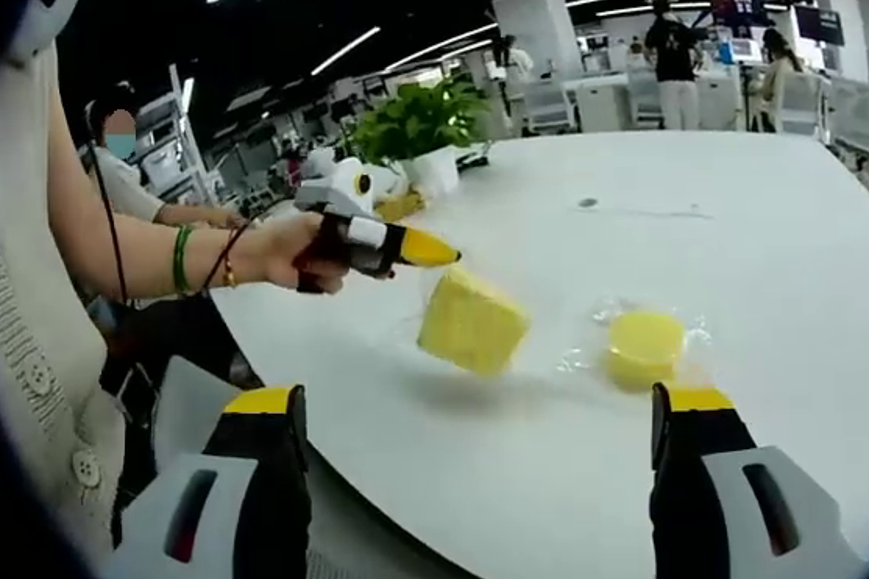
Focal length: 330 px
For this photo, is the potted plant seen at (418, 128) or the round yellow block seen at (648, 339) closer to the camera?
round yellow block

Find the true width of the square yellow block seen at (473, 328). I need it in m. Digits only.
0.082

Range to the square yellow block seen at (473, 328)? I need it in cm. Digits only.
26.8

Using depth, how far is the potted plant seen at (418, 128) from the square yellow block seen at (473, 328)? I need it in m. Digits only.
0.604

